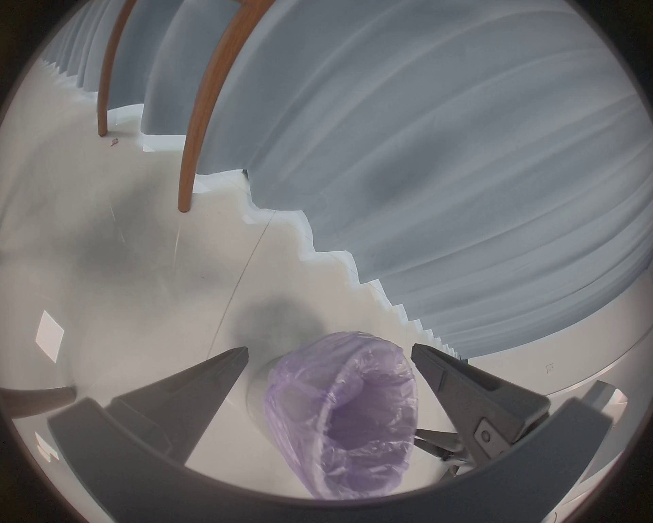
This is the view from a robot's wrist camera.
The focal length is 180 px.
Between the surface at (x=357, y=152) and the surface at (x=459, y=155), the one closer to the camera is the surface at (x=459, y=155).
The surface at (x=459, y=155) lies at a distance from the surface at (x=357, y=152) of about 202 mm.
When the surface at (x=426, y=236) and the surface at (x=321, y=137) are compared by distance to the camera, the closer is the surface at (x=321, y=137).
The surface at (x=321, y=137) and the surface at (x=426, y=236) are 376 mm apart.
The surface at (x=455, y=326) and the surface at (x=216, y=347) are 1173 mm apart.
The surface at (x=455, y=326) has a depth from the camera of 877 mm.
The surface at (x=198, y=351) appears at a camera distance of 250 mm.
